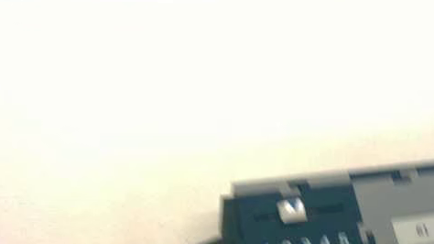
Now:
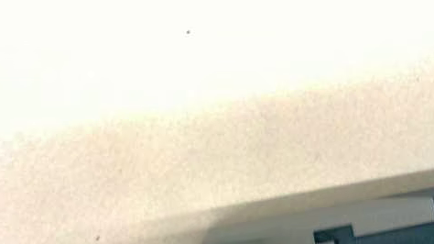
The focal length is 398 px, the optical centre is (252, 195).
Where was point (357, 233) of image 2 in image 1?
[310, 185]
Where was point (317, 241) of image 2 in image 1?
[289, 186]
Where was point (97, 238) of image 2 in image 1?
[159, 223]
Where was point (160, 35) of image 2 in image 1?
[204, 119]
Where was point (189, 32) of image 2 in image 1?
[220, 118]
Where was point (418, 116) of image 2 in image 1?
[353, 165]
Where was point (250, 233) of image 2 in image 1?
[256, 181]
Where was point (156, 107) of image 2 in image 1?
[200, 154]
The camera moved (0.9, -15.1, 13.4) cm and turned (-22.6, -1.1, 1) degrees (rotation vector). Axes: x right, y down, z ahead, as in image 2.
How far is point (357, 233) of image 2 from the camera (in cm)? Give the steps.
Same point in image 1: (310, 185)
Lens distortion: small
With the camera's turn undone = (310, 185) rotated by (22.6, 1.1, -1) degrees = (322, 16)
Shift in y = 16 − 233 = -217 px
Pixels from centre = 16 − 195 = -179 px
Depth = (focal length × move down − pixels from centre × move ahead) / shift = (398 × (-15.1) − (-179) × 13.4) / (-217) = (-6009.8 − (-2398.6)) / (-217) = -3611.2 / (-217) = 16.6 cm
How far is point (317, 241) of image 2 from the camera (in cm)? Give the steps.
Same point in image 1: (289, 186)
Lens distortion: small
With the camera's turn undone = (289, 186) rotated by (22.6, 1.1, -1) degrees = (299, 18)
Shift in y = 18 − 241 = -223 px
Pixels from centre = 18 − 195 = -177 px
Depth = (focal length × move down − pixels from centre × move ahead) / shift = (398 × (-15.1) − (-177) × 13.4) / (-223) = (-6009.8 − (-2371.8)) / (-223) = -3638 / (-223) = 16.3 cm
